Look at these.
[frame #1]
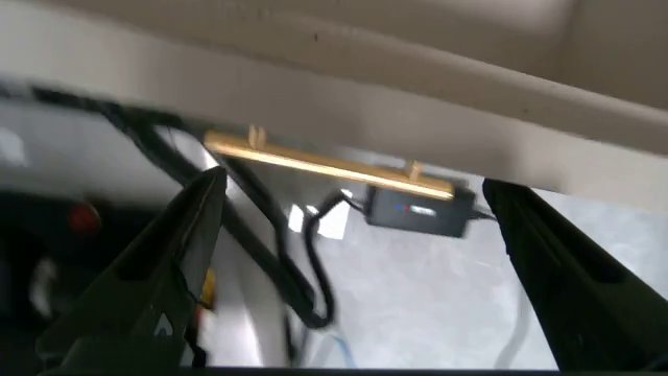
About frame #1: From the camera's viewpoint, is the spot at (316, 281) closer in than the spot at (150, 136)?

no

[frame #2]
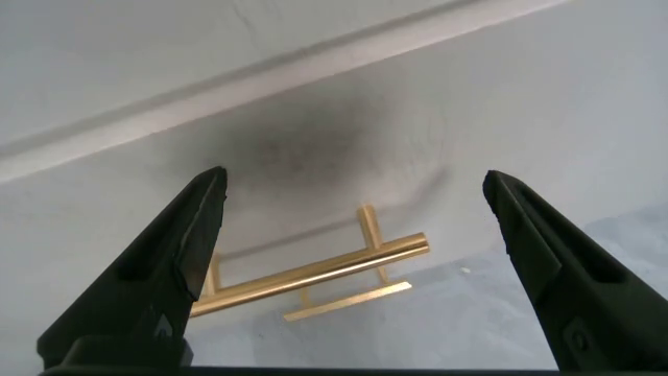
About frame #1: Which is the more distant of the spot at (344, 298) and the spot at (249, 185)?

The spot at (344, 298) is the more distant one.

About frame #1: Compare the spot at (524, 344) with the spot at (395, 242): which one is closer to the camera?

The spot at (395, 242) is closest.

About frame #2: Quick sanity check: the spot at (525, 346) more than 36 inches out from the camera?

no

